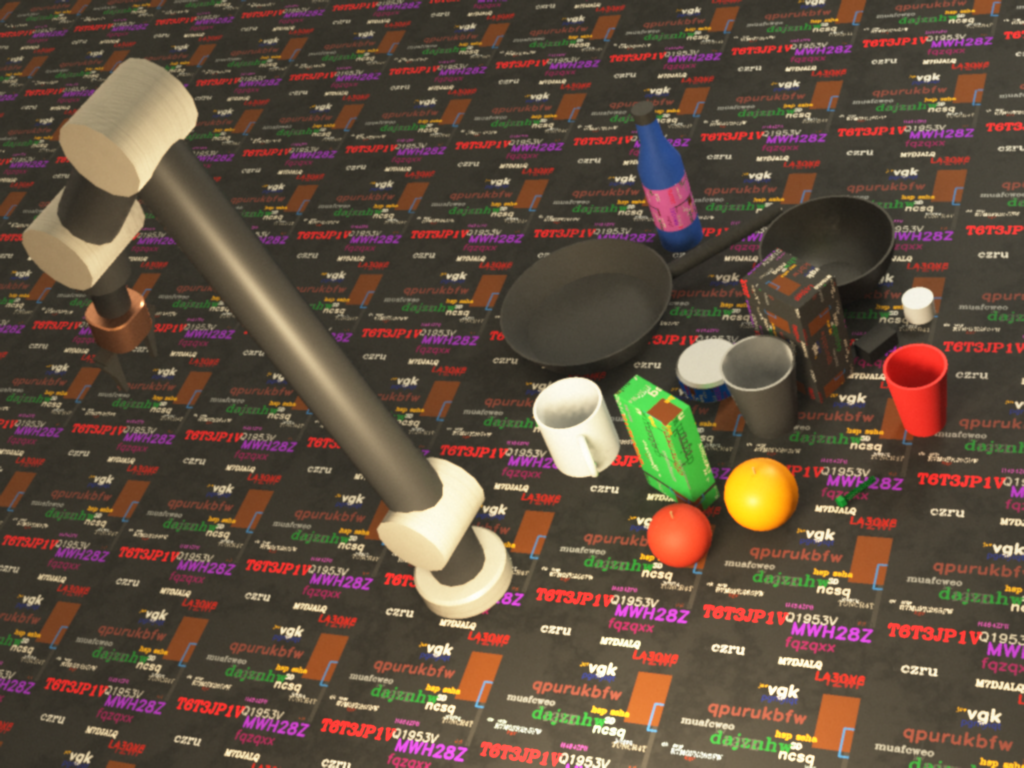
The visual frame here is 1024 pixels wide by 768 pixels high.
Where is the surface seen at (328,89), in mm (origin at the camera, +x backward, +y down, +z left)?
(-2724, -517, 322)

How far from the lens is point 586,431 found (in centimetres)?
188.0

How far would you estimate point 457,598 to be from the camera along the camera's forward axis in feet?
5.964

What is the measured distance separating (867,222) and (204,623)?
996 millimetres

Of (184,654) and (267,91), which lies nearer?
(184,654)

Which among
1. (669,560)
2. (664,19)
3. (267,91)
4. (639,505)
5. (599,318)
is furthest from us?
(267,91)

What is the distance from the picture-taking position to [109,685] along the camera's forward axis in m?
1.939

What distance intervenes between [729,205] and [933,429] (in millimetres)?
528

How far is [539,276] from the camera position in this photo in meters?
2.169

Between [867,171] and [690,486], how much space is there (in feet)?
2.019

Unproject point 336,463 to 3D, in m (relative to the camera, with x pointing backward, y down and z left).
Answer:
(-2.083, 0.107, 0.235)

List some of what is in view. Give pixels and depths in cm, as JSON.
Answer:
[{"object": "can", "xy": [703, 371], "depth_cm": 194.4}, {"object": "cap", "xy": [918, 305], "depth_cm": 191.9}]

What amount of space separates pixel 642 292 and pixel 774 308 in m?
0.326

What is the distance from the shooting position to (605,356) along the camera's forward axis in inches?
78.75

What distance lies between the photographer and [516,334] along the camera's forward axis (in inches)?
83.16

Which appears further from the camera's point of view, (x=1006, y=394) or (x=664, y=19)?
(x=664, y=19)

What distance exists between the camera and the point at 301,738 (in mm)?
1794

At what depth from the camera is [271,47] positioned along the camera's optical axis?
9.459ft
